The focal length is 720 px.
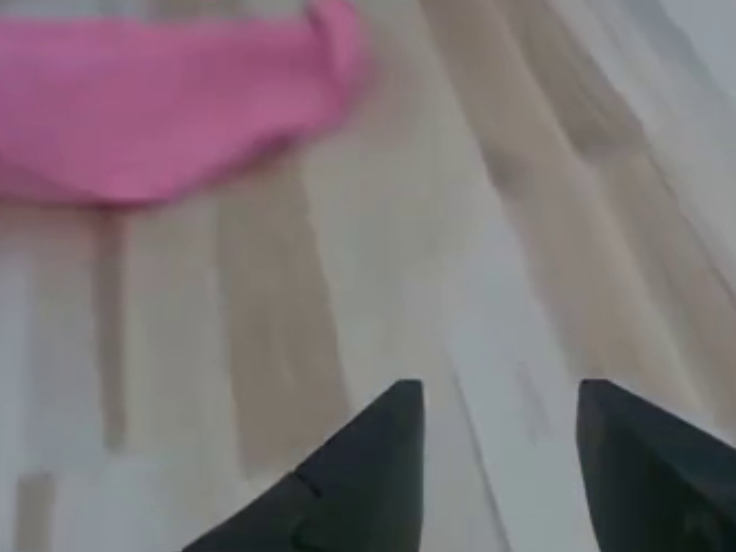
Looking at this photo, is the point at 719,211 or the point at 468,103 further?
the point at 468,103

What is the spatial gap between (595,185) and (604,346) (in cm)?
8.6

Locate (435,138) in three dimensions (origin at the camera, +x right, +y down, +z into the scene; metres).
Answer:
(0.035, -0.069, 0.363)

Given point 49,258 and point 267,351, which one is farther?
point 49,258

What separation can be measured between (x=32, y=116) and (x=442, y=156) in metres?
0.219

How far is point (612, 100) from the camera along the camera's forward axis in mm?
361

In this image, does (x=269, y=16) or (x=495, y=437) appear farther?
(x=269, y=16)

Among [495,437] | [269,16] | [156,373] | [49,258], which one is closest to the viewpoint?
[495,437]

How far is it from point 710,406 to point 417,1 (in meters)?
0.285

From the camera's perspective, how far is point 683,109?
0.352 meters

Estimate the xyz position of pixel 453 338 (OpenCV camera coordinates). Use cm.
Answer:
(3.6, 2.6, 29.9)

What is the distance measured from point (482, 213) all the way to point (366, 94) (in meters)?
0.102

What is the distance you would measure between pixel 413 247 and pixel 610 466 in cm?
24.1

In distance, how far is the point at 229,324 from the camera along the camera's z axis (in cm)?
31.9

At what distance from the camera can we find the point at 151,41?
1.384ft

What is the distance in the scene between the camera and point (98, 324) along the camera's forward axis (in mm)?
328

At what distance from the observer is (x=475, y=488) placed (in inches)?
10.37

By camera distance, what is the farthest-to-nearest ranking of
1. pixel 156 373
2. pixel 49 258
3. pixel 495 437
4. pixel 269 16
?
pixel 269 16 → pixel 49 258 → pixel 156 373 → pixel 495 437

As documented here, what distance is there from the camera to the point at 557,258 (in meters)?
0.314

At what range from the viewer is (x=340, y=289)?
321 millimetres

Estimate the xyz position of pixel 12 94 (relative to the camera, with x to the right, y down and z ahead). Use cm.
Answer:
(-19.1, -9.9, 40.8)

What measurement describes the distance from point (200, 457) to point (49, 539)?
0.060 m

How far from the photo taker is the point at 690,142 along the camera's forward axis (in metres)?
0.340
